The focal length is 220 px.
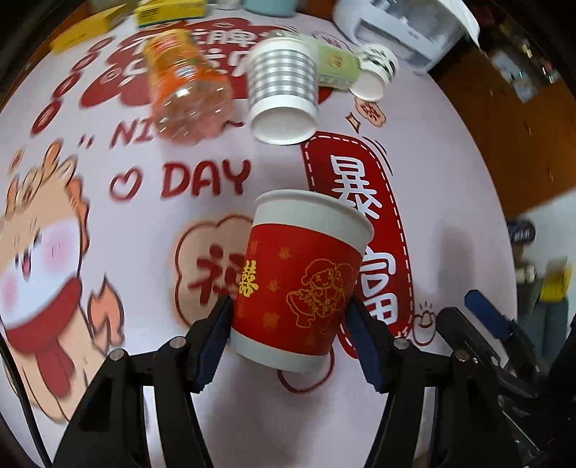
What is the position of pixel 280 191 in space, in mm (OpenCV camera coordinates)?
(-3, -23, 96)

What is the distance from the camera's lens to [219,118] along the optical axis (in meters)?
0.148

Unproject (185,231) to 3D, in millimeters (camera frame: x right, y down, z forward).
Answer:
(-69, -9, 141)

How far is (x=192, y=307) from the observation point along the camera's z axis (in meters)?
0.131

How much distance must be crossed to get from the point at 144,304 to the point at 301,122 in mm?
172

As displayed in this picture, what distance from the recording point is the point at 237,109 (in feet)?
0.585

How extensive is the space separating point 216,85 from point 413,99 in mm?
388

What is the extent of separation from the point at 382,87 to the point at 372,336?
28.4cm

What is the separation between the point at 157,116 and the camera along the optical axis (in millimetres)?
112

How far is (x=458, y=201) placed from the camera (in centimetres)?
25.9

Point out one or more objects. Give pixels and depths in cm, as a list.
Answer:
- red paper cup (299, 281): 8.9 cm

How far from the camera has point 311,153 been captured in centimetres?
18.8

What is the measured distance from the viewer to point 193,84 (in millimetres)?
106

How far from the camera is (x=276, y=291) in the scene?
0.294ft

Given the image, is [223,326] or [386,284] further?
[386,284]

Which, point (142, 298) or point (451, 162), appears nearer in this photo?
point (142, 298)

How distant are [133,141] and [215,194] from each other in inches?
3.81

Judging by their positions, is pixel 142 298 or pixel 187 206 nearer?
pixel 142 298
